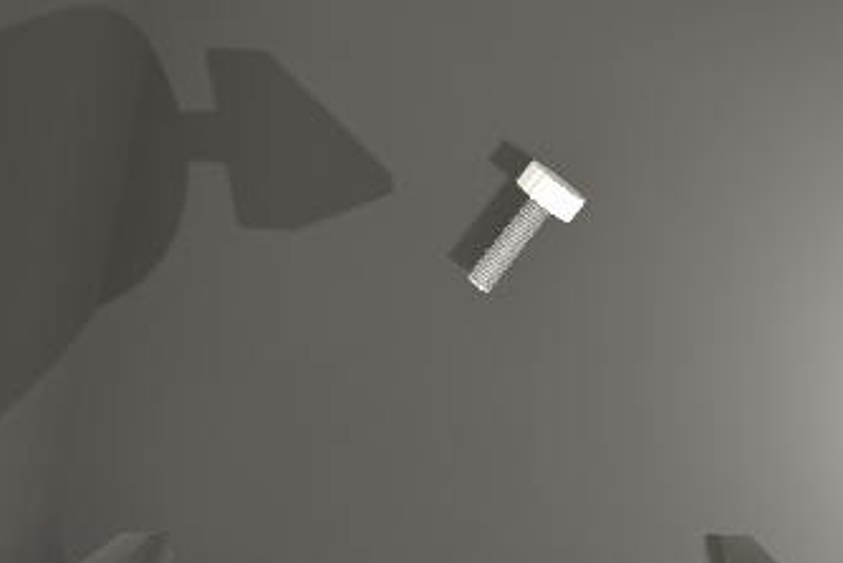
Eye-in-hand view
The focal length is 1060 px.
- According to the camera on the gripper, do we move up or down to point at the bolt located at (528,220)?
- Up.
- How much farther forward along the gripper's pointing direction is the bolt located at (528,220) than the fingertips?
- 3.6 in.
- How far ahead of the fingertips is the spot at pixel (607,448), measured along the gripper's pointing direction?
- 3.4 in.
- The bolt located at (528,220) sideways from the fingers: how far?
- Right by 0.6 in.
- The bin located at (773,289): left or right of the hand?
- Right.
